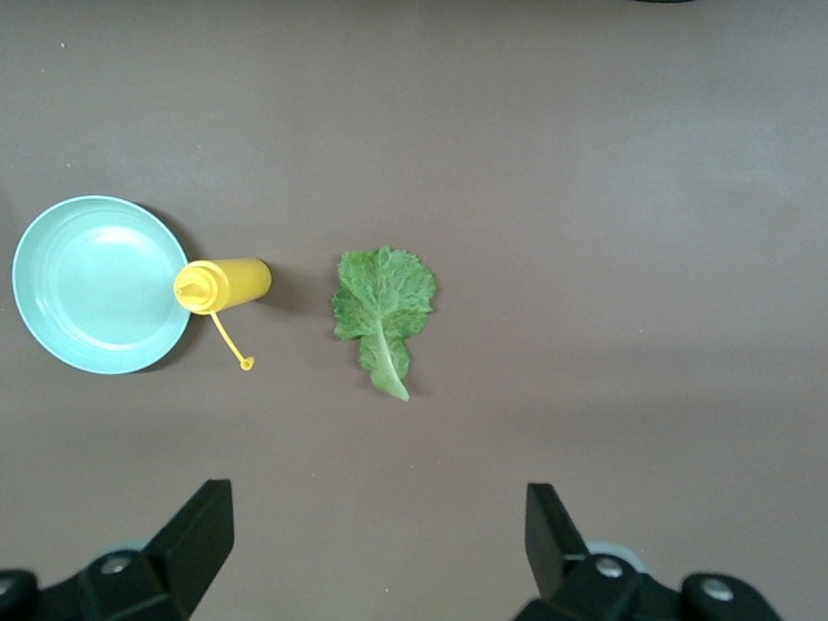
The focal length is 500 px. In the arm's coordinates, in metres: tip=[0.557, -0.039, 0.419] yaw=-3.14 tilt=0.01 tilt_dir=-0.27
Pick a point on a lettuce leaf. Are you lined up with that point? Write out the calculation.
Lettuce leaf: at (386, 290)
Going straight down, the gripper lands at: (406, 324)
Offset right in the picture ≈ -0.022 m
Offset up in the picture ≈ 0.039 m
Picture right, in the arm's axes = (cos(yaw), sin(yaw)) = (cos(-3.14), sin(-3.14)) = (-1.000, -0.002)
Picture up, in the arm's axes = (-sin(yaw), cos(yaw)) = (0.002, -1.000)
Move = offset right * picture right + offset up * picture up = -0.022 * (-1.000, -0.002) + 0.039 * (0.002, -1.000) = (0.022, -0.039) m
Target = tip + move = (0.557, -0.039) + (0.022, -0.039) = (0.579, -0.078) m
Length of the move = sqrt(0.022^2 + (-0.039)^2) = 0.045 m
Lined up (within 0.02 m)? 0.045 >= 0.02, so no
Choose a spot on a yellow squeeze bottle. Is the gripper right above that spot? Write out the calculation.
Yellow squeeze bottle: at (208, 287)
Going straight down, the gripper lands at: (406, 324)
Offset right in the picture ≈ -0.165 m
Offset up in the picture ≈ 0.052 m
Picture right, in the arm's axes = (cos(yaw), sin(yaw)) = (cos(-3.14), sin(-3.14)) = (-1.000, -0.002)
Picture up, in the arm's axes = (-sin(yaw), cos(yaw)) = (0.002, -1.000)
Move = offset right * picture right + offset up * picture up = -0.165 * (-1.000, -0.002) + 0.052 * (0.002, -1.000) = (0.165, -0.052) m
Target = tip + move = (0.557, -0.039) + (0.165, -0.052) = (0.722, -0.091) m
Length of the move = sqrt(0.165^2 + (-0.052)^2) = 0.173 m
Lined up (within 0.02 m)? 0.173 >= 0.02, so no
